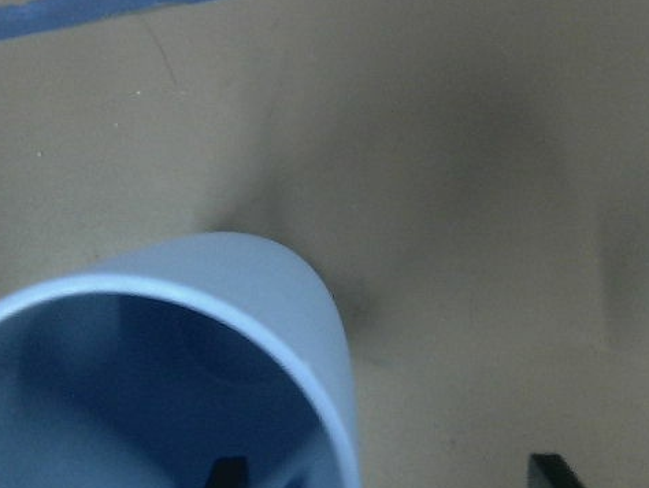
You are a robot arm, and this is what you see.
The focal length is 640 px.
Q: Let me know the depth of the surface at (344, 39).
A: Roughly 19.0 centimeters.
Q: If I'm looking through this camera, how far away is the surface at (523, 458)?
A: Roughly 20.9 centimeters.
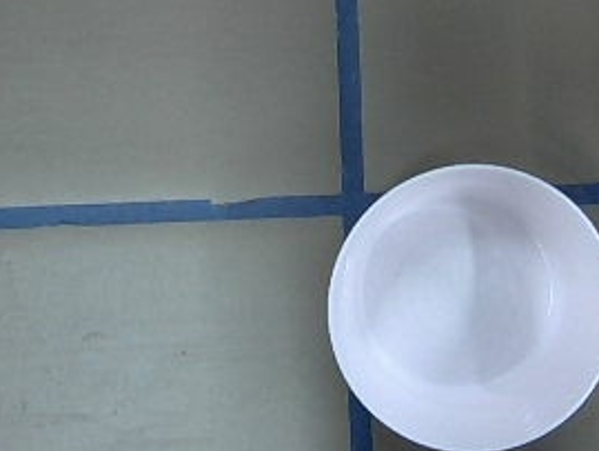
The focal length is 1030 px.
Q: Let me know the depth of the surface at (63, 354).
A: Roughly 47.1 centimeters.
Q: If I'm looking through this camera, how far away is the surface at (242, 269)?
A: Roughly 46.8 centimeters.
